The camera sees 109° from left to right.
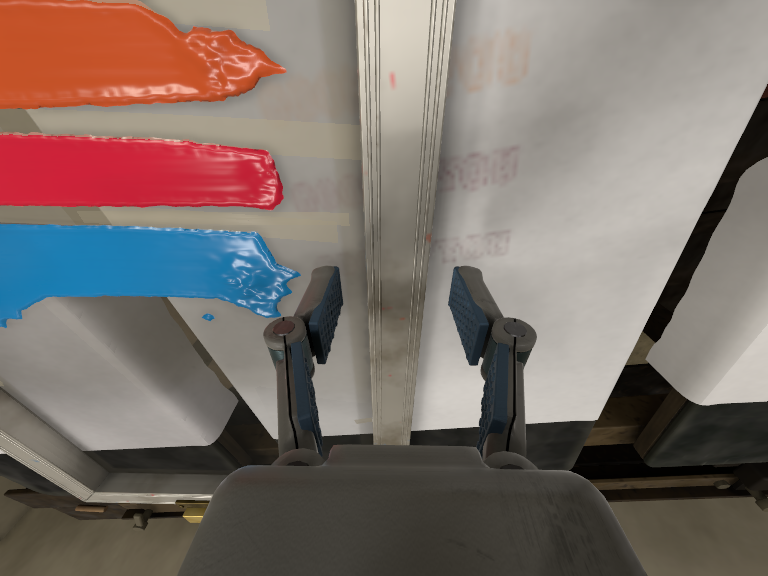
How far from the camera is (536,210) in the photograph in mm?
161

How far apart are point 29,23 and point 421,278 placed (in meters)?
0.208

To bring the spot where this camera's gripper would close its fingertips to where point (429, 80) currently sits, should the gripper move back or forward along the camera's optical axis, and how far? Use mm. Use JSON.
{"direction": "back", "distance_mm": 29}

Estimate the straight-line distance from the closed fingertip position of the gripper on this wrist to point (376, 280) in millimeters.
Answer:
29

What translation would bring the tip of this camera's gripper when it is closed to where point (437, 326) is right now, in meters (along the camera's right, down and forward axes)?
(0.036, 0.025, 0.077)

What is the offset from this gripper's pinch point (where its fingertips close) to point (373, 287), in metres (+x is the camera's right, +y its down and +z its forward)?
(-0.012, -0.006, 0.028)

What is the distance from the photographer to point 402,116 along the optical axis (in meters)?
0.115

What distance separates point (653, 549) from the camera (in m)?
1.071

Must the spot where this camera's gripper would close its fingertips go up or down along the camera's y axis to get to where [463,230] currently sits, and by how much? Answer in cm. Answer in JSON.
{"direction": "up", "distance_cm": 4.1}

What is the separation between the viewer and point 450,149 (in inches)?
5.64

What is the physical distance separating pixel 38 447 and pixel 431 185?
487 mm

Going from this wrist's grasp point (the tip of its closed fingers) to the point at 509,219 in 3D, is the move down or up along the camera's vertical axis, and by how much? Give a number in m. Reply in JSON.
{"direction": "up", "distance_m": 0.046}

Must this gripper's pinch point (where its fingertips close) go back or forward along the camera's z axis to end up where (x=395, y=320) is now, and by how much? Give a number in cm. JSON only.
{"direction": "forward", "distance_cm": 4.3}

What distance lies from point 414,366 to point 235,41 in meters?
0.206

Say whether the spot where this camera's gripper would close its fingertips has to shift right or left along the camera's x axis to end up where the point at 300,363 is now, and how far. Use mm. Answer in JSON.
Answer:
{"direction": "left", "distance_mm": 33}

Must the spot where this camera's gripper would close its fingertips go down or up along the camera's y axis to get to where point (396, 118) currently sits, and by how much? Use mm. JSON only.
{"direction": "up", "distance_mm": 77}

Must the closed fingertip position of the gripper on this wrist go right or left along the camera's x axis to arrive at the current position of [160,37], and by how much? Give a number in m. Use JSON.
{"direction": "left", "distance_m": 0.103}

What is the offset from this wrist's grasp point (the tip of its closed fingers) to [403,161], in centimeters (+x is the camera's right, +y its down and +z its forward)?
(0.3, -6.3, -1.1)

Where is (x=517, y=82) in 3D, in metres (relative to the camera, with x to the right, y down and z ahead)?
(0.062, -0.096, 0.127)

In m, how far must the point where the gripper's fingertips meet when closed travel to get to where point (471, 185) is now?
0.078
